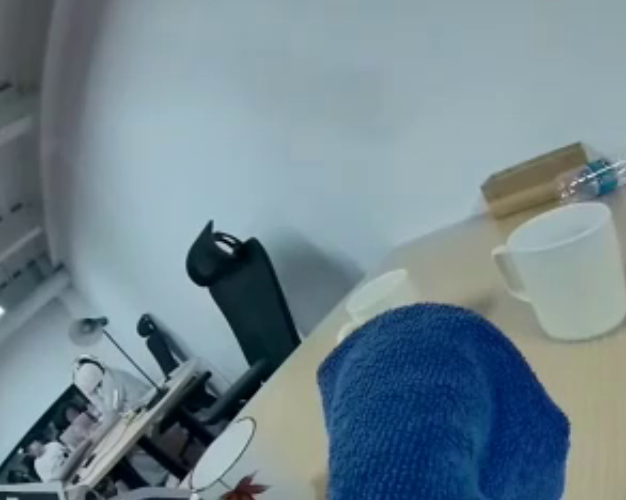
Is pixel (577, 298) further away from the camera than pixel (233, 351)? Yes or no?
Answer:
no
how far away is pixel (560, 165) from the camera in this shot
Answer:
53.1 centimeters
How far back from the lens is pixel (268, 167)?
Answer:
119.1 centimeters
ok so pixel (355, 244) and pixel (552, 313), which one is further away from the camera in this shot
Answer:
pixel (355, 244)
Guess how far pixel (248, 321) is from the lens.
Answer:
122.6 centimeters
Estimate the true distance between pixel (248, 321) and pixel (233, 351).
Answer:
101.9 centimeters
What distance is there between pixel (552, 313) and pixel (577, 298)?
Answer:
2.9 centimeters
